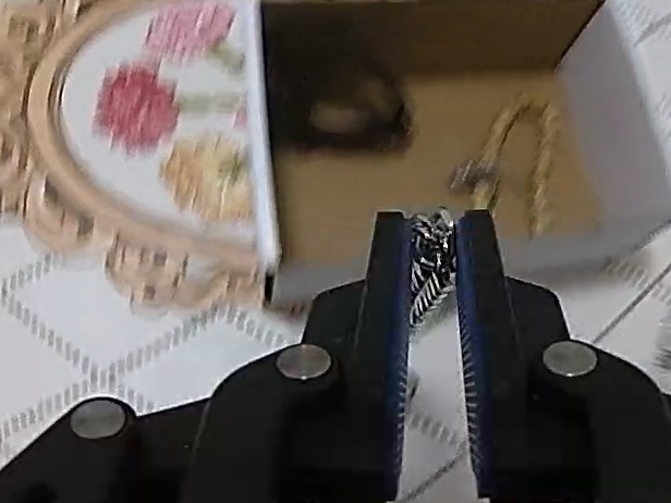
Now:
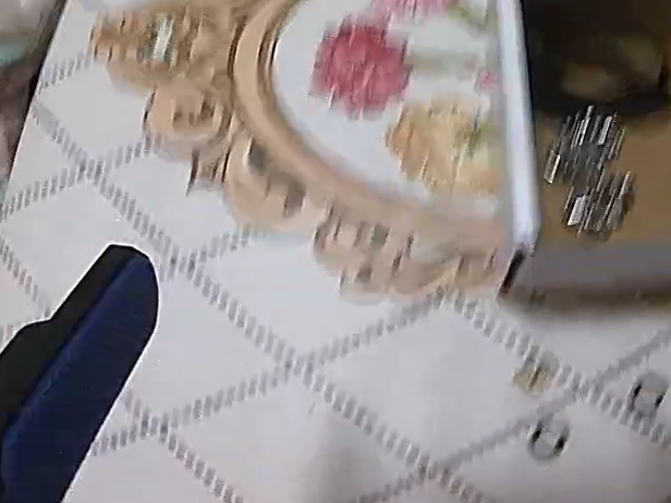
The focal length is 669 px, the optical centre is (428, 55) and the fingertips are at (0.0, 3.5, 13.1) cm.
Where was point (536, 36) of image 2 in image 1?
[280, 83]
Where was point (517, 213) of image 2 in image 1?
[260, 241]
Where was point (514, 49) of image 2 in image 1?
[255, 101]
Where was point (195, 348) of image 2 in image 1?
[15, 367]
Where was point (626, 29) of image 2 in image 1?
[367, 71]
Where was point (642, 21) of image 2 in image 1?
[380, 63]
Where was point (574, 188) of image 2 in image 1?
[322, 212]
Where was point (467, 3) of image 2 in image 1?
[228, 48]
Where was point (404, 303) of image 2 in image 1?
[185, 316]
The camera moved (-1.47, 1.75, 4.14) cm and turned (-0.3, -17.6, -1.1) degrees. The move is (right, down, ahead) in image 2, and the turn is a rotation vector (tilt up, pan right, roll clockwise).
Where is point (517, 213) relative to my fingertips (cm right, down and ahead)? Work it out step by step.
Match in image 1: (260, 241)
Lens distortion: too large to triangulate
Estimated depth ~ 18.5 cm
Right of the camera = (x - centre x) * depth / focal length = (517 - 428) * 18.5 / 669 = 2.5 cm
Down from the camera = (y - centre y) * depth / focal length = (213 - 55) * 18.5 / 669 = 4.4 cm
From the fingertips = (right, down, depth) - fingertips = (2.5, 4.4, 18.5) - (0.0, 3.5, 13.1) = (2.5, 0.9, 5.4) cm
Would the fingertips close on that exact spot? no
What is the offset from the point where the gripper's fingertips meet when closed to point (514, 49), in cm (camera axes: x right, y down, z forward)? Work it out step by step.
Match in image 1: (255, 101)
Lens distortion: too large to triangulate
Estimated depth ~ 21.3 cm
Right of the camera = (x - centre x) * depth / focal length = (514 - 428) * 21.3 / 669 = 2.7 cm
Down from the camera = (y - centre y) * depth / focal length = (49 - 55) * 21.3 / 669 = -0.2 cm
From the fingertips = (right, down, depth) - fingertips = (2.7, -0.2, 21.3) - (0.0, 3.5, 13.1) = (2.7, -3.7, 8.2) cm
Would the fingertips close on that exact spot? no
